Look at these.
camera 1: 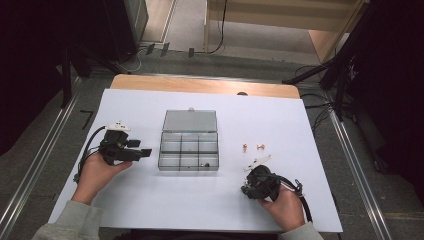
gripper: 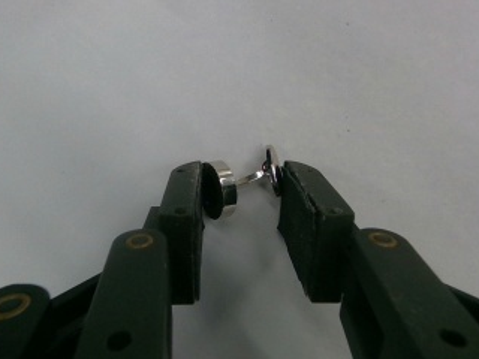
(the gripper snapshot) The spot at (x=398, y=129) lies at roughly 11.2 centimetres from the camera.
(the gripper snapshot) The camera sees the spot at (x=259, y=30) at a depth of 11.4 centimetres.
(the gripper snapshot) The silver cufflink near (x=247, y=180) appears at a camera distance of 10.6 centimetres.
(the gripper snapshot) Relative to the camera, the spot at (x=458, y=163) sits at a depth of 11.1 centimetres.
